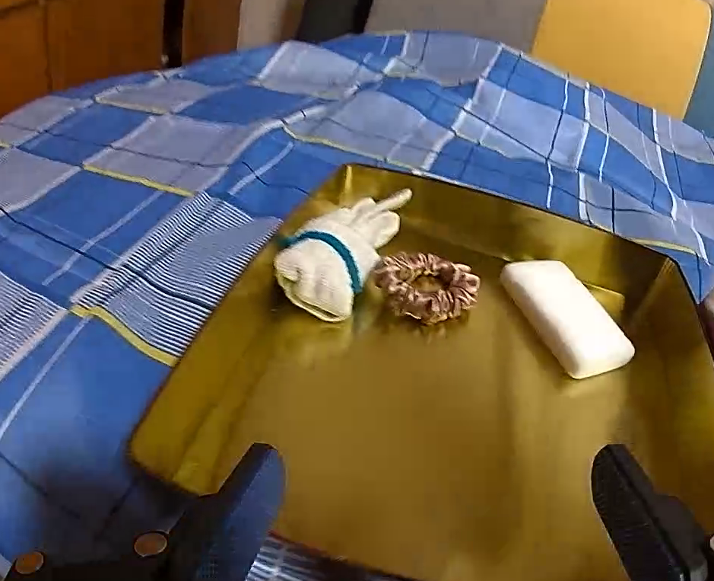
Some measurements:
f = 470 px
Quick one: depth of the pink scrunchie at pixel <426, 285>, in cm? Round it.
31 cm
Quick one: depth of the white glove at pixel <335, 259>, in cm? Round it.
28 cm
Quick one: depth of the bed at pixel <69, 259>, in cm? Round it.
32 cm
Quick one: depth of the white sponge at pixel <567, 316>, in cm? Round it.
28 cm
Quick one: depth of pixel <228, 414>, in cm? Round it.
23 cm
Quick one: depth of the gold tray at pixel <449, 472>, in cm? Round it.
22 cm
